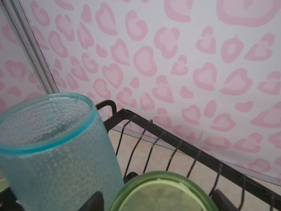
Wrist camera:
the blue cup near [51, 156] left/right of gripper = Left
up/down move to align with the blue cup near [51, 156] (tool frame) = Up 4 cm
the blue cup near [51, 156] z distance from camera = 7 cm
